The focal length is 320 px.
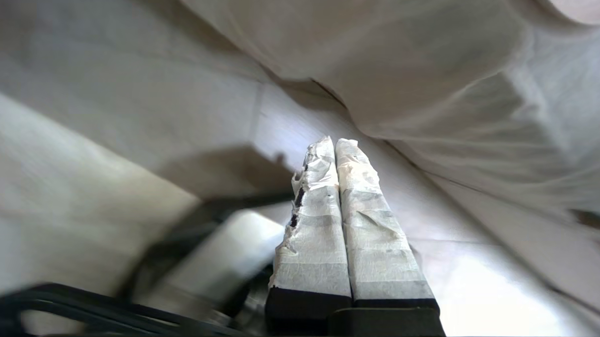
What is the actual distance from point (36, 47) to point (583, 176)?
0.81 metres

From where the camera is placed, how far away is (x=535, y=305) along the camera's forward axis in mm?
1184

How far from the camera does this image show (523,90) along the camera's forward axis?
299mm

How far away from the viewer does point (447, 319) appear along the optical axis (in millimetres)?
1053

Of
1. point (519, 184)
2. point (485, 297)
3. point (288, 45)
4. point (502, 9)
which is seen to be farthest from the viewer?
point (485, 297)

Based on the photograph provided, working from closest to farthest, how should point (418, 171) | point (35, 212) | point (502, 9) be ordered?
point (502, 9)
point (35, 212)
point (418, 171)

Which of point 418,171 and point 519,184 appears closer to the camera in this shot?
point 519,184

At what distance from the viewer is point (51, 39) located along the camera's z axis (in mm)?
545

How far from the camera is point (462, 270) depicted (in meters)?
1.01

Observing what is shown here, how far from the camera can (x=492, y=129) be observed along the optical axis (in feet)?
1.16

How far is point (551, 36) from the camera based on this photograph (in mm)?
253

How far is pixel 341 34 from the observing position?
31.0 cm

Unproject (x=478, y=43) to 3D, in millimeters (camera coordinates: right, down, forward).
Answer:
(150, -105, 266)

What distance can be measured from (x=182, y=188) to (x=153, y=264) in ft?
0.71

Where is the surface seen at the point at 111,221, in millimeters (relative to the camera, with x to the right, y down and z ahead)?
(-369, 103, 635)

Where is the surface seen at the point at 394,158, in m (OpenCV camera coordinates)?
(0.242, -0.025, 0.825)

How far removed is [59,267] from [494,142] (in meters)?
0.77

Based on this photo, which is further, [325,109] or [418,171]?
[418,171]

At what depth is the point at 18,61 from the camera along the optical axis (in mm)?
537

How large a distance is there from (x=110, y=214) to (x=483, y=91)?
2.151 ft

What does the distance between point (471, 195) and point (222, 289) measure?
21.79 inches

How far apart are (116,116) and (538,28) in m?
0.63

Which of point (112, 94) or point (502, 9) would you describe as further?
point (112, 94)
